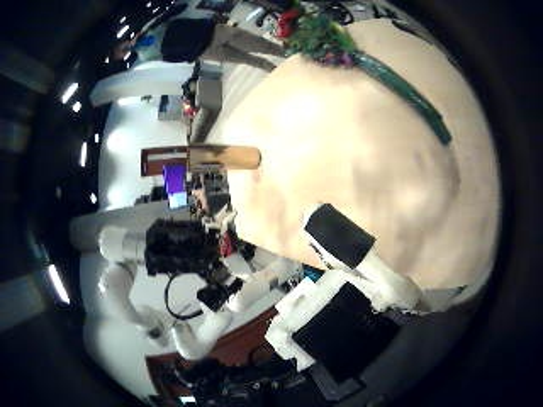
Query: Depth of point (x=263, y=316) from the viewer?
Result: 125.7 centimeters
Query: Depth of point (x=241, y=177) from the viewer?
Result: 66.4 centimeters
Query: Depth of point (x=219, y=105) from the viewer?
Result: 226.0 centimeters
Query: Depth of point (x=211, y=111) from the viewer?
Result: 234.7 centimeters
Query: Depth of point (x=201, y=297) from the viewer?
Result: 18.2 centimeters
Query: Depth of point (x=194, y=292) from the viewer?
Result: 138.9 centimeters
